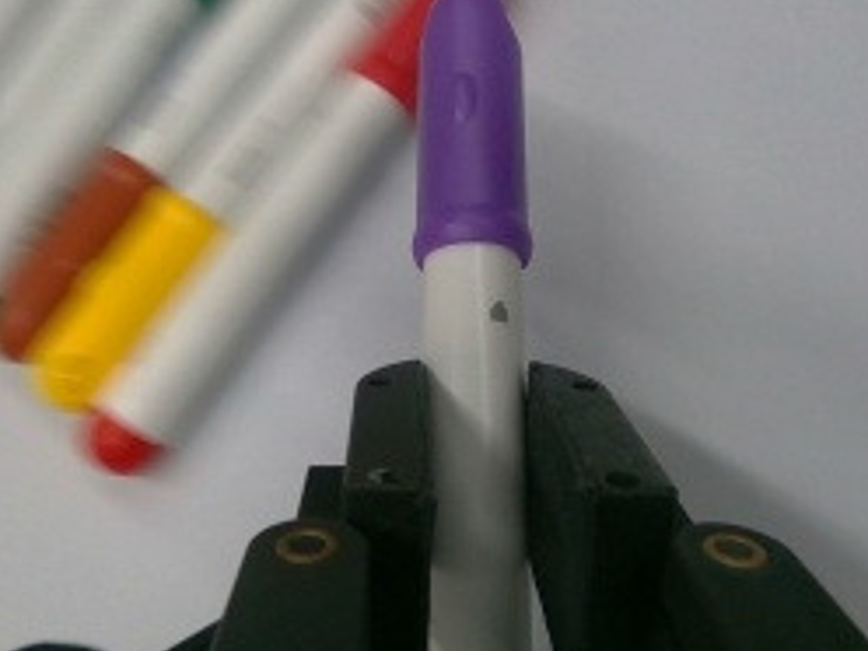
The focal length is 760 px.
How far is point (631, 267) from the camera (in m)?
0.15
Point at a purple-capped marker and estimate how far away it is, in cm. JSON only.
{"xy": [470, 278], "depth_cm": 10.1}
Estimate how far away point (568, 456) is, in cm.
7.8
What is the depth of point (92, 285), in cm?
15.0
